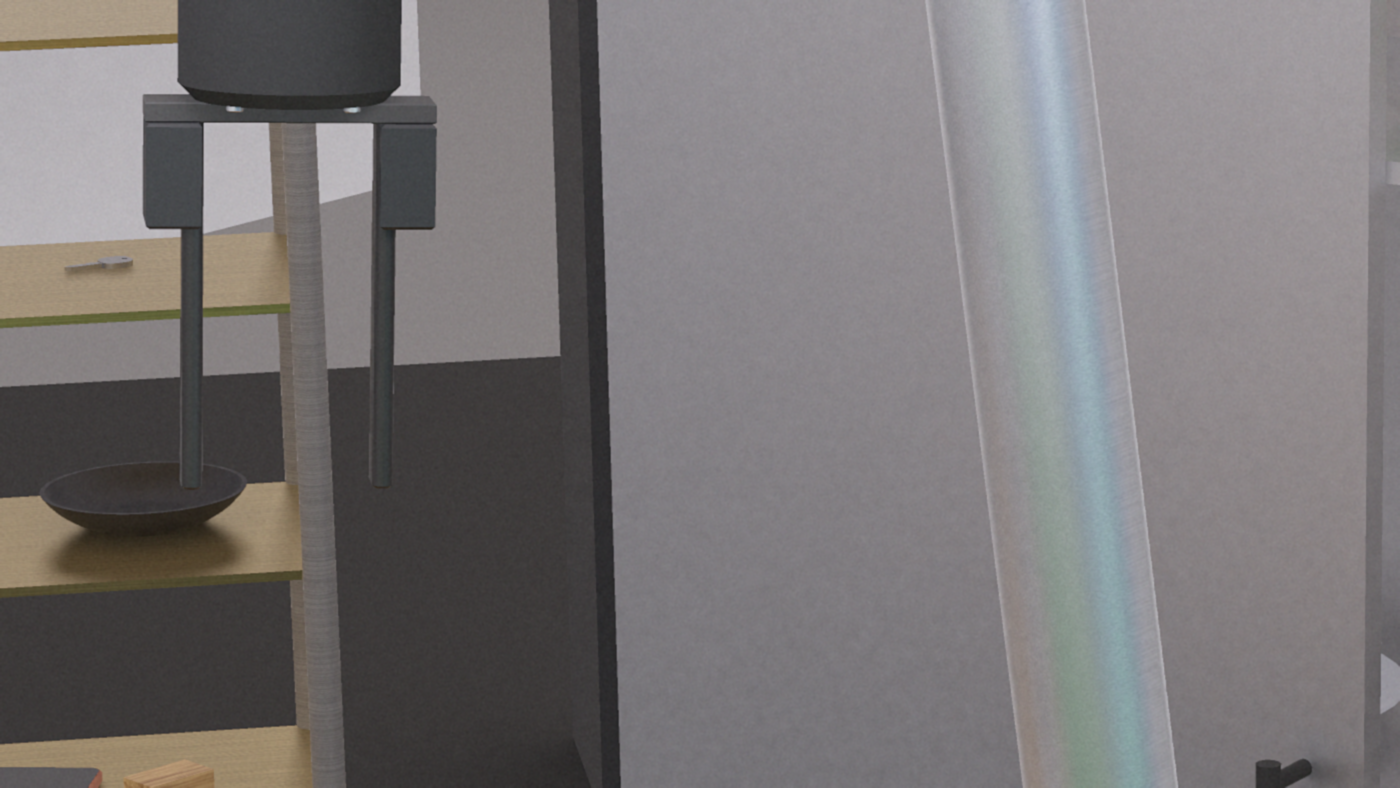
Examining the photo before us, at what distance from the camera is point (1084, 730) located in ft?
4.198

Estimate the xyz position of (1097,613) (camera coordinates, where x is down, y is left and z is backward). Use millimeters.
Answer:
(59, -107, -1274)

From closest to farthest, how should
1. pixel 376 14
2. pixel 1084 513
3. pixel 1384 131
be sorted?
pixel 1084 513, pixel 376 14, pixel 1384 131

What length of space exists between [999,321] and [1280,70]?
0.733 m

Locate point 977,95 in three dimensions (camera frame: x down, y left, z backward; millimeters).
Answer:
(-79, -73, -1252)

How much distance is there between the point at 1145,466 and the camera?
2.051 m

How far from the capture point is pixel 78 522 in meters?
3.055

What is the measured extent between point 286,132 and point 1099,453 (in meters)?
1.690

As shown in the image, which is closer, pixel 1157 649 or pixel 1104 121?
pixel 1157 649

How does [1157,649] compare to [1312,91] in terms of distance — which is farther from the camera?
[1312,91]

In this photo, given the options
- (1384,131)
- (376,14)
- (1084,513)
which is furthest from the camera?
(1384,131)

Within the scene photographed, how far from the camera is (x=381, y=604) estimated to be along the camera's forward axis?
15.696 ft

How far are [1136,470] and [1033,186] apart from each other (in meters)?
0.086

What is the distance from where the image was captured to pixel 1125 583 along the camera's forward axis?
1276 millimetres

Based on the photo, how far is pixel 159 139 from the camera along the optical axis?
138.5cm

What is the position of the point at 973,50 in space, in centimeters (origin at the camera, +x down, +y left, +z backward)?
(-9.1, -7.2, -125.0)

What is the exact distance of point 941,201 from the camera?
6.853 feet

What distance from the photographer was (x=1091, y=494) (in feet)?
4.163

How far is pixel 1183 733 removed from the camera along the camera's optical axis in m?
2.068

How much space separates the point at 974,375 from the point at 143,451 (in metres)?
4.201

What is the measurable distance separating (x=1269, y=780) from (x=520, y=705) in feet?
8.122

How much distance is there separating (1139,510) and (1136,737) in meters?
0.061

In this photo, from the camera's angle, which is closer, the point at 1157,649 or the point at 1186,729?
the point at 1157,649
